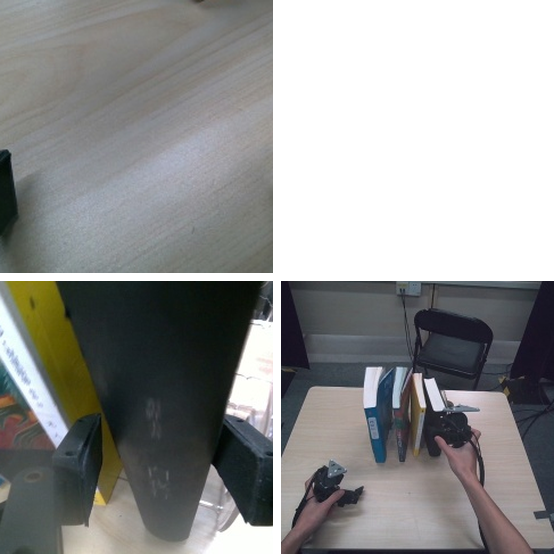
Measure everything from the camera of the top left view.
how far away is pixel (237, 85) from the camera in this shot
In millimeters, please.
around 126 millimeters
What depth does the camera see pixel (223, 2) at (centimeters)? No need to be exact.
around 15 centimeters
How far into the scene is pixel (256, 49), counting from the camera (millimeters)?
around 137 millimeters
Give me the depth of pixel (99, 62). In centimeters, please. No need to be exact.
around 13 centimeters
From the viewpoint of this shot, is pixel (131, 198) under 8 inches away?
yes
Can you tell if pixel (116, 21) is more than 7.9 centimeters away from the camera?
yes
